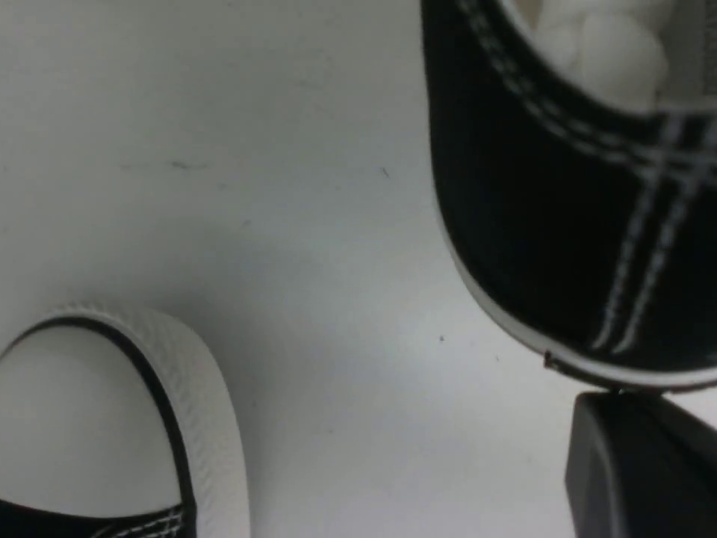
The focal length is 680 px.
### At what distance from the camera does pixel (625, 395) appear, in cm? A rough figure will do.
roughly 11 cm

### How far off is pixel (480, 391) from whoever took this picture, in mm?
roughly 203 mm

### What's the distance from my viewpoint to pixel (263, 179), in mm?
roughly 234 mm

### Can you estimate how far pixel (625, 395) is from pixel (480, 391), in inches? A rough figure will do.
roughly 4 in

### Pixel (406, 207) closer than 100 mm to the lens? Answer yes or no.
no

